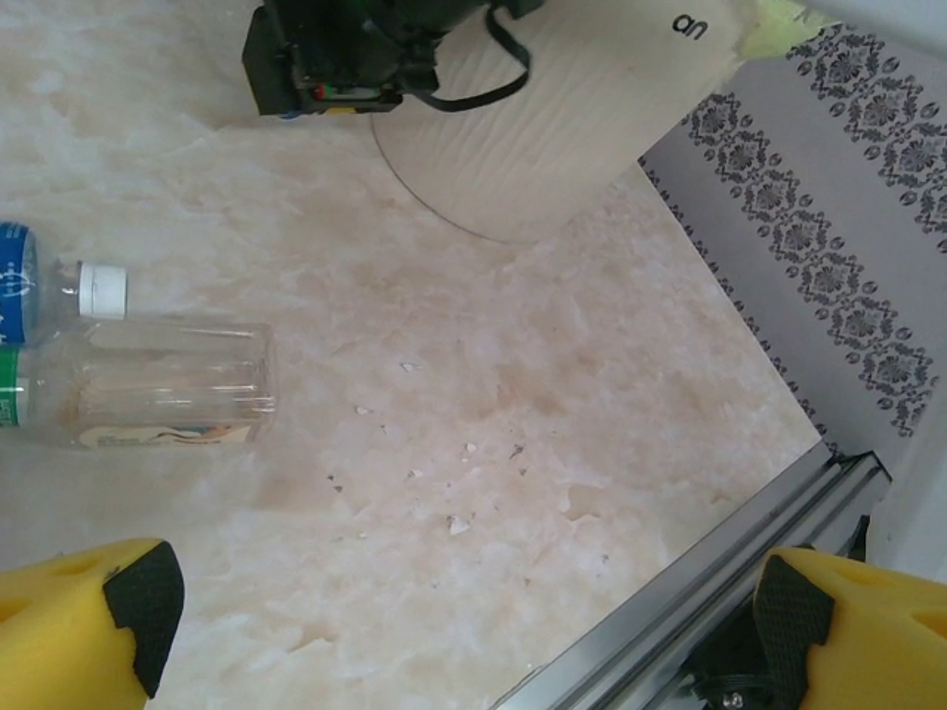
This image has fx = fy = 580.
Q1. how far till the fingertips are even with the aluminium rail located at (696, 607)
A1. 247 mm

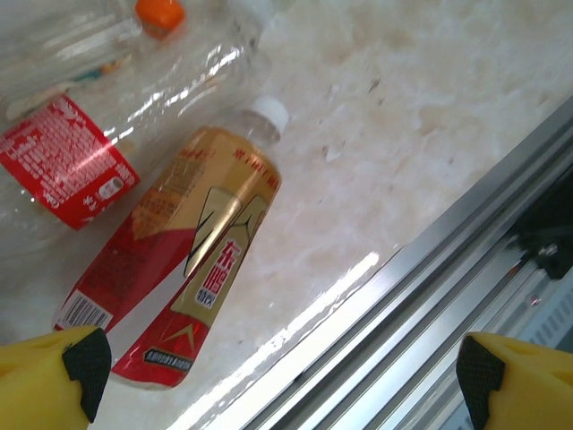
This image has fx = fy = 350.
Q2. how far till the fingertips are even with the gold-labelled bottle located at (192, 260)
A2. 81 mm

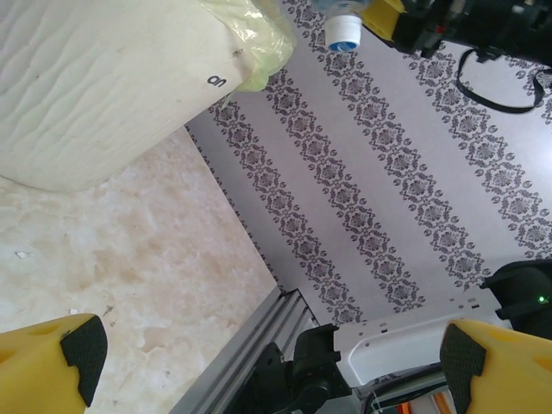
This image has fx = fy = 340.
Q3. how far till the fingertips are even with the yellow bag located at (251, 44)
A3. 235 mm

